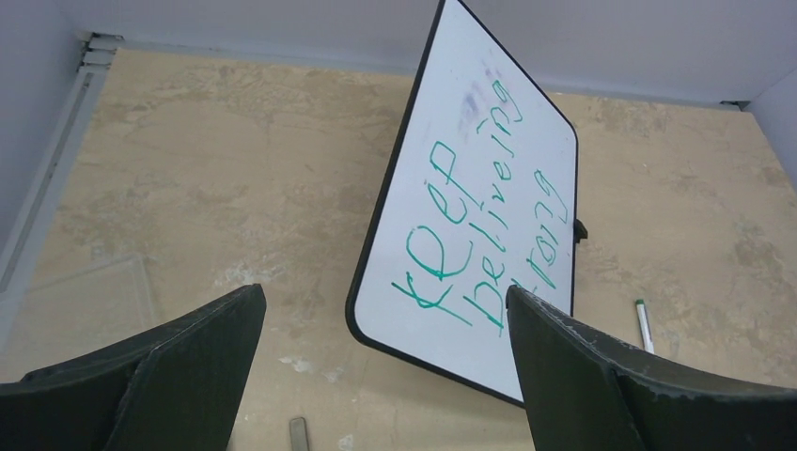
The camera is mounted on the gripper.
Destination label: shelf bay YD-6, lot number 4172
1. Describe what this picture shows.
A whiteboard with green handwriting and black edges is on a mottled beige surface, with two dark gripper fingers in the foreground and a thin white pen-like item to the right.
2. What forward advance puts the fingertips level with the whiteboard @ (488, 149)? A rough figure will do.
The forward distance from the fingertips along the gripper's axis to the whiteboard @ (488, 149) is 28 cm.
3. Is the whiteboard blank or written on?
Written on.
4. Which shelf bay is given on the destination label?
Shelf bay YD-6
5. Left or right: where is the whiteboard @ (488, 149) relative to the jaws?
In this image, the whiteboard @ (488, 149) sits on the gripper's right.
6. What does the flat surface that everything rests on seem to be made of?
It looks like beige stone or a stone-patterned laminate.
